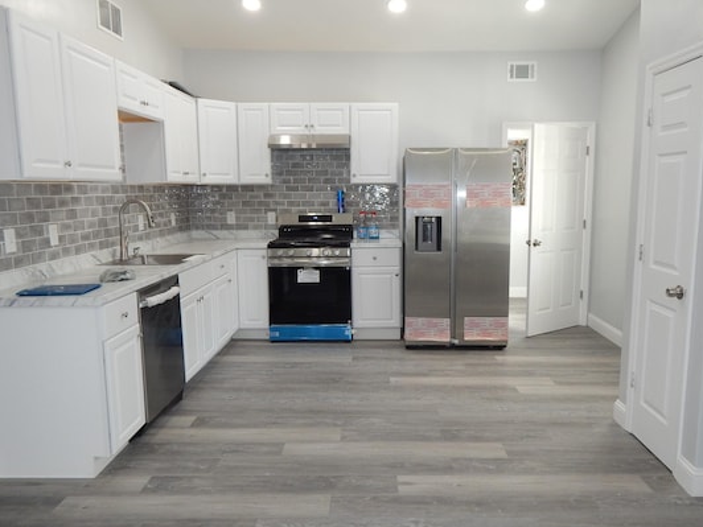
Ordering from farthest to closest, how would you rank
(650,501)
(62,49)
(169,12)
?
1. (169,12)
2. (62,49)
3. (650,501)

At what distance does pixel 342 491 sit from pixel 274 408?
1100 mm

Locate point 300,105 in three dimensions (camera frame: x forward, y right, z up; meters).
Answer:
(4.99, -0.49, 1.55)

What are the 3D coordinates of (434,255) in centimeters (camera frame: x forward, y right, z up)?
(461, 76, 7)

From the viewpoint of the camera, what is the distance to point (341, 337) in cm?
487

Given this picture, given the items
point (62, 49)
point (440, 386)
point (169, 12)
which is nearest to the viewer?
point (62, 49)

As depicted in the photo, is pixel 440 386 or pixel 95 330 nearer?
pixel 95 330

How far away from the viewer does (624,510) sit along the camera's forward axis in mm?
2243

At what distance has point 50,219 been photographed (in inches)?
126

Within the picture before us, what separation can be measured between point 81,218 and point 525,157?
5.51 m

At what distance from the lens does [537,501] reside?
7.68ft

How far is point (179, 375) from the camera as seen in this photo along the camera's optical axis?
136 inches

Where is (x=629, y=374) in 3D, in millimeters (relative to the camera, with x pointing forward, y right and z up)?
(2998, 1703, -680)

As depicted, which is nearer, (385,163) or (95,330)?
(95,330)

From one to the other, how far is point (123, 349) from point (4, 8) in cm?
168

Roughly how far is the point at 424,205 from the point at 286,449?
252 cm

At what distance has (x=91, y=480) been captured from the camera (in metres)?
2.66

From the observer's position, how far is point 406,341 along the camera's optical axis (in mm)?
4715

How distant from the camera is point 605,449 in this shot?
2786 mm

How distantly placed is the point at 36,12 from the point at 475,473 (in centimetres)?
359

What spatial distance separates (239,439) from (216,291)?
5.21ft

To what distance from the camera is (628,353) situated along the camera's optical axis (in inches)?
119

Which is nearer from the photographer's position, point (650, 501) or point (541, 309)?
point (650, 501)
